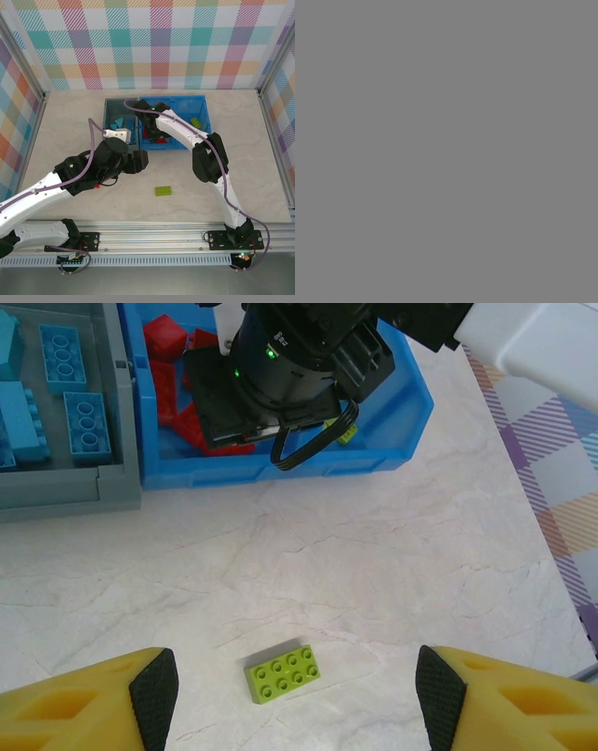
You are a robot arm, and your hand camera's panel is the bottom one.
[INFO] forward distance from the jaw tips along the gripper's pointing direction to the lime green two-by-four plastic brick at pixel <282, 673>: 0.170 metres
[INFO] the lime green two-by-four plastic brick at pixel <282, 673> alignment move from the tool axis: left by 0.010 metres; down by 0.190 metres
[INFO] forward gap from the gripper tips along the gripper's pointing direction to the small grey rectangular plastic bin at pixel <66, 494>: 0.191 metres
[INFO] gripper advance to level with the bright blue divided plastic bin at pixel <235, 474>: 0.271 metres
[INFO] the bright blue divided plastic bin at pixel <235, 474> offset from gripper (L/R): left by 0.056 metres
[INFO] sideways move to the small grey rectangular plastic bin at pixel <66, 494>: left by 0.172 metres
